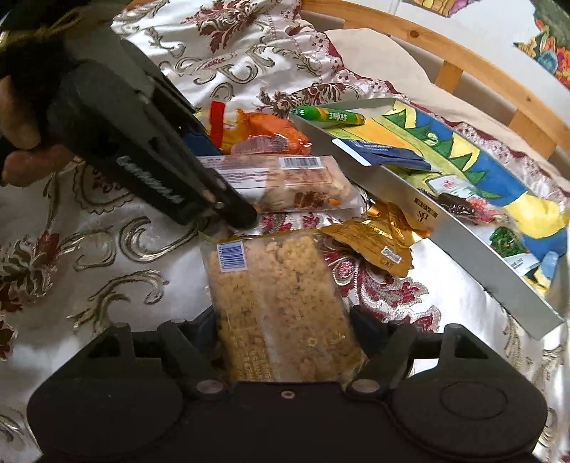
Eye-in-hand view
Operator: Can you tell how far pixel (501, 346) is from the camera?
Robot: 14.7 centimeters.
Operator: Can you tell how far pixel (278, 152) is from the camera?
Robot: 22.7 centimeters.
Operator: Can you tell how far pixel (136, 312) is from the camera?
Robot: 14.2 centimeters.
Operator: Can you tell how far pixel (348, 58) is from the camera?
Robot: 44.7 centimeters.
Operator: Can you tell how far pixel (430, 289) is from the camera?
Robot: 16.8 centimeters.
